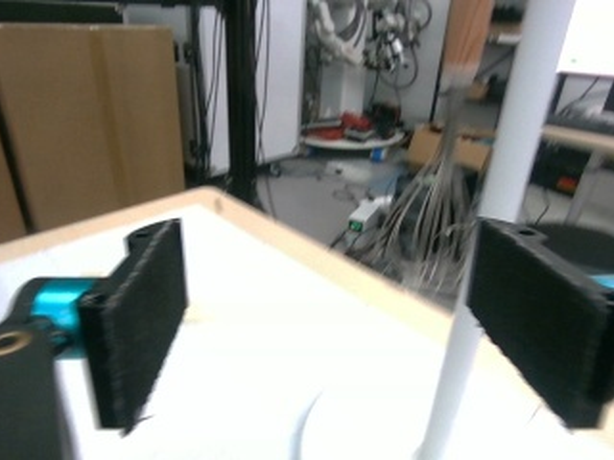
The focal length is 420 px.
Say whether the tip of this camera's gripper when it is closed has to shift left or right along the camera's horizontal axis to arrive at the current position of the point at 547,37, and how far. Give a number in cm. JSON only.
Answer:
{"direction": "right", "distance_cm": 9.7}

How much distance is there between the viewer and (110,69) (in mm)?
1764

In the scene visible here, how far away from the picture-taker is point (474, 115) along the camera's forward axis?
9.974 ft

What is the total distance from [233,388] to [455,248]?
157.0 cm

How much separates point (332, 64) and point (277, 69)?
2.585ft

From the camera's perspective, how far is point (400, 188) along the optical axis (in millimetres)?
1800

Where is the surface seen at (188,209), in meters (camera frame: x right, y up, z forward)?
(-0.212, 0.036, 0.737)

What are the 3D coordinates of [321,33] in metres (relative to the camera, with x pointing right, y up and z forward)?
(0.090, 1.269, 2.685)

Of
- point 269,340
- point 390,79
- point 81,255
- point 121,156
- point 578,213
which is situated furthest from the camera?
point 390,79

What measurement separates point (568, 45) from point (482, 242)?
1.701 m

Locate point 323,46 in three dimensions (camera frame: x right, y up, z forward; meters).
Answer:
(0.106, 1.224, 2.782)

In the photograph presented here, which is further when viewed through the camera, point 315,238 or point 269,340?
point 315,238

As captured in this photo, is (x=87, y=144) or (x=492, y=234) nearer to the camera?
(x=492, y=234)

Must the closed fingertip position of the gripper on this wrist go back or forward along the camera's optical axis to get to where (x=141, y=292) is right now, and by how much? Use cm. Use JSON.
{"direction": "back", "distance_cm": 3.5}

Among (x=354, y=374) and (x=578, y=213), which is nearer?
(x=354, y=374)

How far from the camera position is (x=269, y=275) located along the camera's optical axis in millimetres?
571

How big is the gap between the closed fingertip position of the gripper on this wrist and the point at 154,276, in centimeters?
4.4

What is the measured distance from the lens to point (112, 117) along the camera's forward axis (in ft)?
6.035

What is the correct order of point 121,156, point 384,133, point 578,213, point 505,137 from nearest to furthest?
point 505,137, point 578,213, point 121,156, point 384,133

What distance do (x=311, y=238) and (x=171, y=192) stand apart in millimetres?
799

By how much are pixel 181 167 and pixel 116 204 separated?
38.7 cm

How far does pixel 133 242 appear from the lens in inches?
3.50

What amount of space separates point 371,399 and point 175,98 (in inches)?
77.48

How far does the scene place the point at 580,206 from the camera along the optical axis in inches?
69.17

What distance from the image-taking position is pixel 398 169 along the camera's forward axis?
289.6 centimetres

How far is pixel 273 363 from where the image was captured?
429 millimetres

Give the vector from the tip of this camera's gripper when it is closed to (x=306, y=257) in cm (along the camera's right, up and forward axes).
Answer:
(-0.5, -3.6, 51.6)
